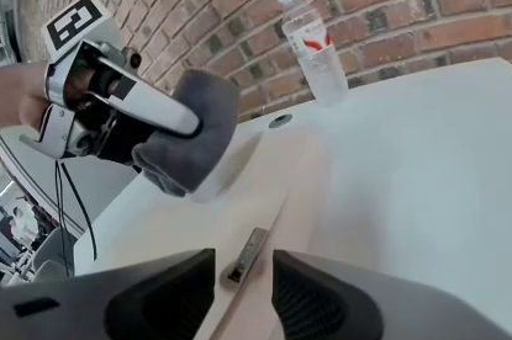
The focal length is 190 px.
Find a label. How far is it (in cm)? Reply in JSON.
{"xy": [311, 38], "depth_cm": 26.3}
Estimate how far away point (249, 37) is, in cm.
39.3
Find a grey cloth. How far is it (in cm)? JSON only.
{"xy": [178, 164], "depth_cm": 15.4}
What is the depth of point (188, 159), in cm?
15.7
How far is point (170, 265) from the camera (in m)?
0.082
